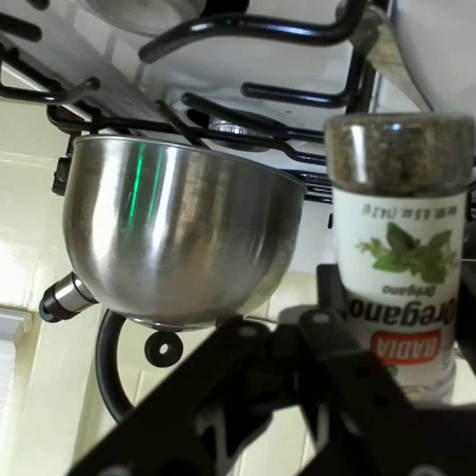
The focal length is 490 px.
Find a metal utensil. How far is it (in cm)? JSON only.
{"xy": [181, 217], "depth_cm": 33.8}
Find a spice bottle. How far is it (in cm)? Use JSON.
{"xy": [398, 154], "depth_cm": 12.6}
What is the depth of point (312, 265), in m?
0.600
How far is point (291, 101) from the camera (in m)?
0.218
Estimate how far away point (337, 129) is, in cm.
13.4
